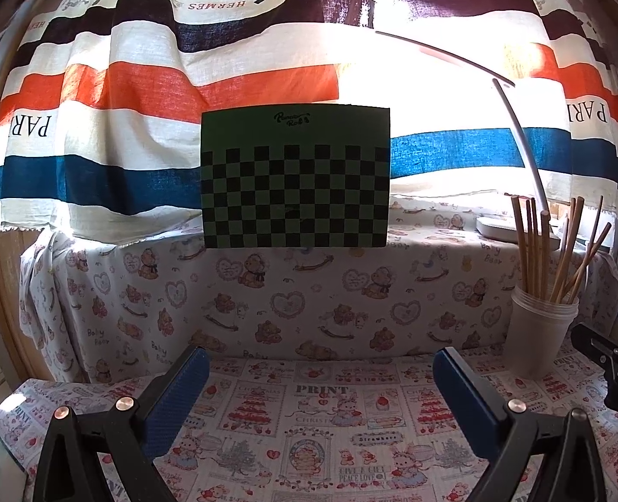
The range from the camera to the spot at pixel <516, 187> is 324 millimeters.
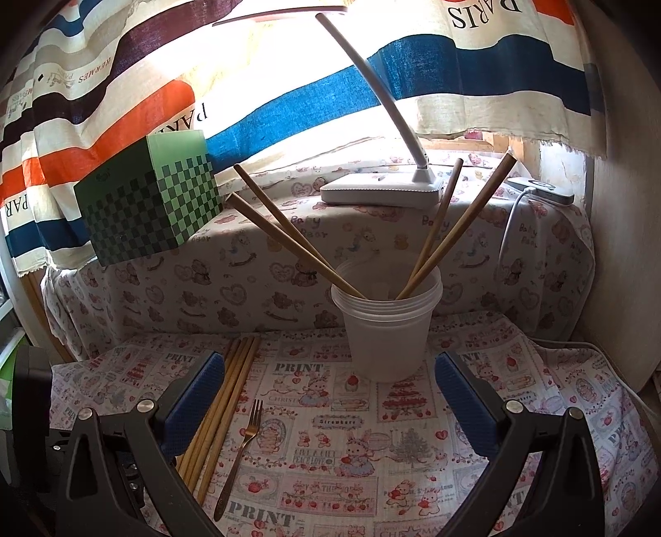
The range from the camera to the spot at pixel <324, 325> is 318 millimeters.
